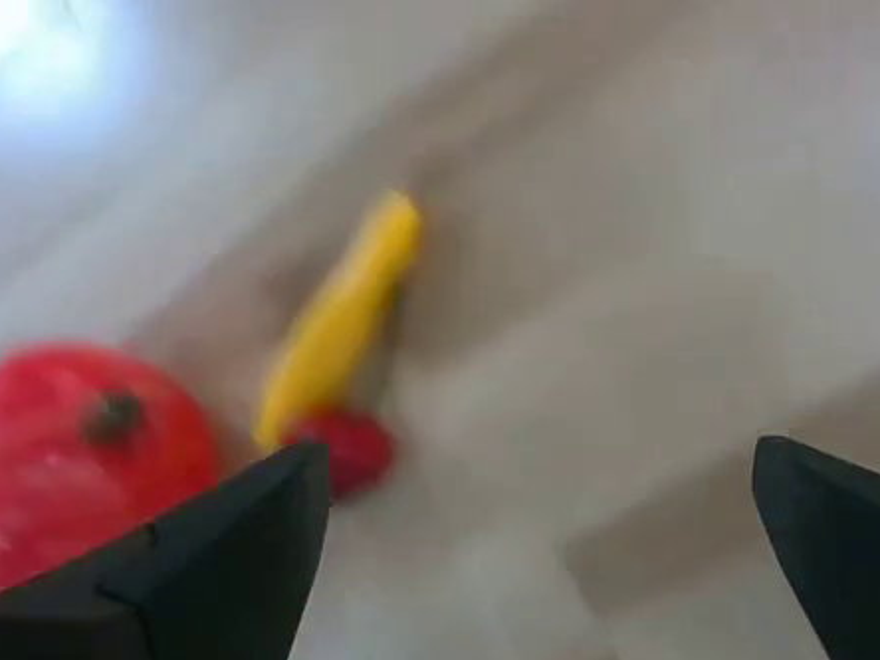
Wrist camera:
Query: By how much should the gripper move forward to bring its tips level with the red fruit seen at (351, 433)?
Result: Along the tool axis, the red fruit seen at (351, 433) sits beyond the tool tip by 28 mm.
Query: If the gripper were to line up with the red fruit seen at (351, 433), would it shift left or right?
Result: Aligning the TCP with the red fruit seen at (351, 433) requires a shift to the left.
